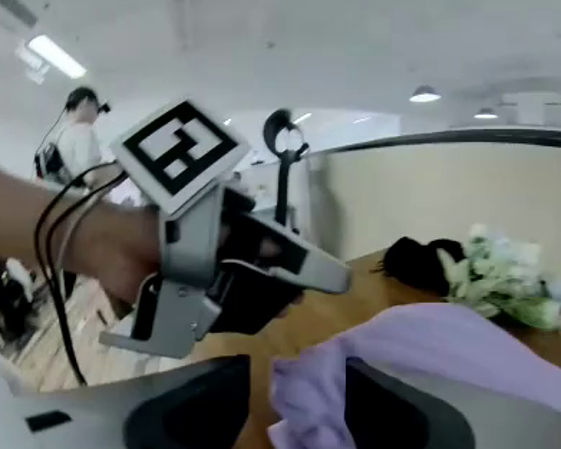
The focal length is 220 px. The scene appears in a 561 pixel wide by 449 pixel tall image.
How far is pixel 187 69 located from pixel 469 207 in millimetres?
4360

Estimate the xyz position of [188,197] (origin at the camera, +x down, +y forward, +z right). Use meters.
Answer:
(-0.015, 0.109, -0.048)

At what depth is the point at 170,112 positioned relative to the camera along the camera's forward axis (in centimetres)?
12.3

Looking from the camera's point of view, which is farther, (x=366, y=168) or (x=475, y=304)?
(x=366, y=168)

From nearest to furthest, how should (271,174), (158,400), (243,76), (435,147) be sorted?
(158,400) < (435,147) < (271,174) < (243,76)

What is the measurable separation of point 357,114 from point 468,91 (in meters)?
2.593

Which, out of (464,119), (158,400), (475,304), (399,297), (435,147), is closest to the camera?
(158,400)

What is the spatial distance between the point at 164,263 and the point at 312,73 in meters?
4.582

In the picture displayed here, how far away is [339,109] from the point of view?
14.265 feet

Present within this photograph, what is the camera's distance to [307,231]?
116.4 cm

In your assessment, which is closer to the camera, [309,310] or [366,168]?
[309,310]

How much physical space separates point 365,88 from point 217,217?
5052mm

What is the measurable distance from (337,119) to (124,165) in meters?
5.185

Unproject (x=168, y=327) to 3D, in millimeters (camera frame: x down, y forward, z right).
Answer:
(60, 113, -68)

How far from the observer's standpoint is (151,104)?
358.7 centimetres

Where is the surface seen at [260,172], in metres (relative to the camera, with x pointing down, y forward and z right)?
(-0.480, 2.003, -0.188)

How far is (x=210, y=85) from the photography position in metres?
3.567

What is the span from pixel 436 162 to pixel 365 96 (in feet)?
15.518

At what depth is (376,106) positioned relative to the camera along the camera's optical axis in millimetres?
4308

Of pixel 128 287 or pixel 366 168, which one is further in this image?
pixel 366 168

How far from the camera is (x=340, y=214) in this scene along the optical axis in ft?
2.735

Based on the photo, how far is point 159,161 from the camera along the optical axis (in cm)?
11.2

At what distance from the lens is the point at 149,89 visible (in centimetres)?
335.6
